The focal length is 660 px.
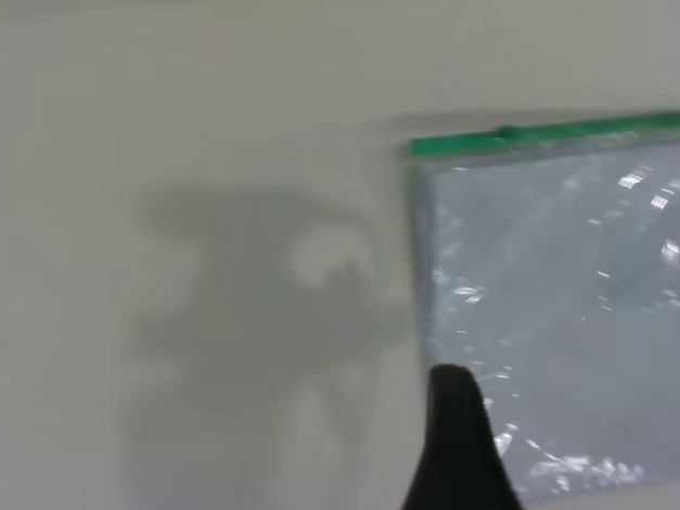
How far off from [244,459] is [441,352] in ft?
0.454

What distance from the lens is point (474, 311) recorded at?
1.386 ft

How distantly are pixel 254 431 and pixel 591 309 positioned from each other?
0.228 meters

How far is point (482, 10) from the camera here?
425mm

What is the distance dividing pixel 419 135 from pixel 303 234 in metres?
0.097

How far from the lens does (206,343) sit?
1.322 feet

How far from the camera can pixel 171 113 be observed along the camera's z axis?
1.322ft

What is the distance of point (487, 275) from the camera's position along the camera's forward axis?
0.424 metres

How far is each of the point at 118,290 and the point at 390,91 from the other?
20.6 centimetres

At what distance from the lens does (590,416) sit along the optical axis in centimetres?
43.1

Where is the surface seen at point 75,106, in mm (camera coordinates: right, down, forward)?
(-155, -87, 396)

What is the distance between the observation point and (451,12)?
422 mm

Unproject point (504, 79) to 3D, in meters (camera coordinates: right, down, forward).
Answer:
(0.105, -0.112, 0.426)

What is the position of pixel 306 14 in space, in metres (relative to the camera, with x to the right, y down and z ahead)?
(-0.021, -0.148, 0.412)

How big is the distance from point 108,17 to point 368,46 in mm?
155

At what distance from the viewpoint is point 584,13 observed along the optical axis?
0.432 metres

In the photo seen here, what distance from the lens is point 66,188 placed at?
0.395 meters

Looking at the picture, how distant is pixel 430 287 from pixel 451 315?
23 mm
